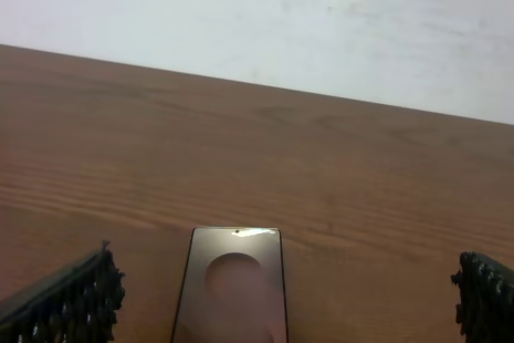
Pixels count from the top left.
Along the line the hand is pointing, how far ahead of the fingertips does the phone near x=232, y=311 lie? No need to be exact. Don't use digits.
one hundred seven millimetres
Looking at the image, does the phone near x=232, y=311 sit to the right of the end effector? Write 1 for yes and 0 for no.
0
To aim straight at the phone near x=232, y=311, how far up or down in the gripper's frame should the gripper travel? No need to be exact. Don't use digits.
one hundred forty-eight millimetres down
